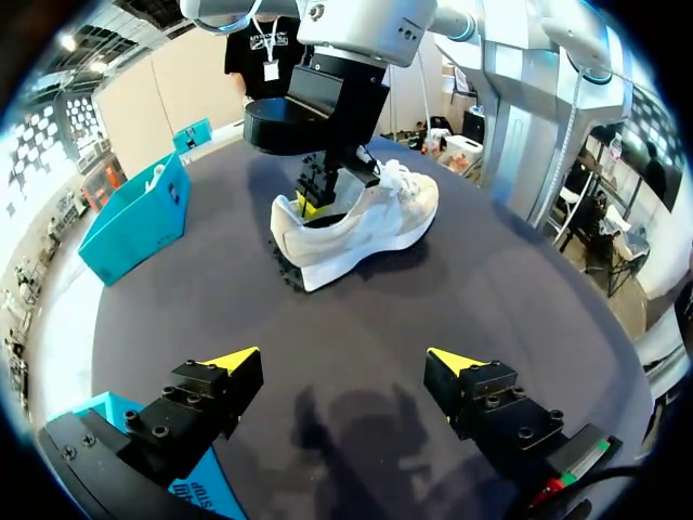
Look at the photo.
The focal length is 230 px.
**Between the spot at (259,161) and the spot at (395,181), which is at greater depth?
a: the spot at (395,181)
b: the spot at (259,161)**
b

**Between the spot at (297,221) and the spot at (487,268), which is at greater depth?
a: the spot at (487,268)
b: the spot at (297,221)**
a

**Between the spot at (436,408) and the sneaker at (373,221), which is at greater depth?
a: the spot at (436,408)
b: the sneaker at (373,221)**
b

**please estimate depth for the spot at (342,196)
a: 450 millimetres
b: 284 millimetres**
b

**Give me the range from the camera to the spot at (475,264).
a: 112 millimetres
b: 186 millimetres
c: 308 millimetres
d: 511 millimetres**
c

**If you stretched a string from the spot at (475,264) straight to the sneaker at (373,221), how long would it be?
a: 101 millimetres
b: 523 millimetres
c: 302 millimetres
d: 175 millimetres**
d

